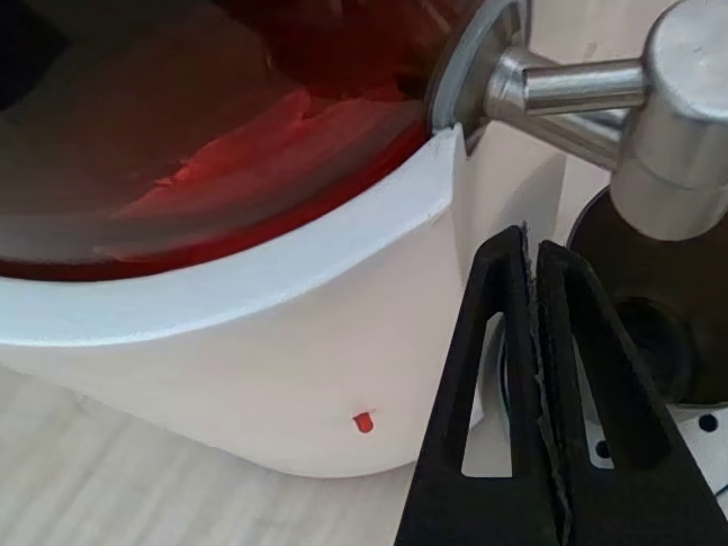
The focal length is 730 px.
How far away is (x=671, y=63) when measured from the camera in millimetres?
105

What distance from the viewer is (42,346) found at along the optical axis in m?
0.143

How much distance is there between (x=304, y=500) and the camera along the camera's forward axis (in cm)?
36.6

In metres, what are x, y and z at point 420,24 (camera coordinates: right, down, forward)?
(0.010, -0.044, 0.130)

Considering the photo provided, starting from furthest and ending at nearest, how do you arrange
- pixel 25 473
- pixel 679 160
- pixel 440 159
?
pixel 25 473
pixel 440 159
pixel 679 160

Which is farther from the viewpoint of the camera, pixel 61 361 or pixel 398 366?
pixel 398 366

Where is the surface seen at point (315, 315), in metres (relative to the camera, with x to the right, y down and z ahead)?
(-0.009, 0.008, 0.147)

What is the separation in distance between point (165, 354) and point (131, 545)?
0.879 feet

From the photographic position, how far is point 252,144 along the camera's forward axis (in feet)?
0.435

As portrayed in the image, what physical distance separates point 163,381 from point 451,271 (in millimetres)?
68

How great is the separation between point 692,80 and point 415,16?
0.049 m

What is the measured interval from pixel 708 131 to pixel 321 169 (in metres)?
0.069

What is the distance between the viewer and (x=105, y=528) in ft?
1.251

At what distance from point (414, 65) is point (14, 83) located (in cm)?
6.5

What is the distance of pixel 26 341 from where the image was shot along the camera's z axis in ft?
0.471

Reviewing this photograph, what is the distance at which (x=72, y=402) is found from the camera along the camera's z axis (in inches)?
16.20

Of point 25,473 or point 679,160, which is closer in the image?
point 679,160

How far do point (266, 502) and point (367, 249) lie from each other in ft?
0.871

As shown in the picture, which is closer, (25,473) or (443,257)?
(443,257)

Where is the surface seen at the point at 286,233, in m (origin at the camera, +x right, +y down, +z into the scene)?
(-0.014, -0.007, 0.142)

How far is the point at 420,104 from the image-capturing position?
142 millimetres

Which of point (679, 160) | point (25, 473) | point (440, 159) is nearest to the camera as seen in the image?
point (679, 160)

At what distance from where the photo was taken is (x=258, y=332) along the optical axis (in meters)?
0.147
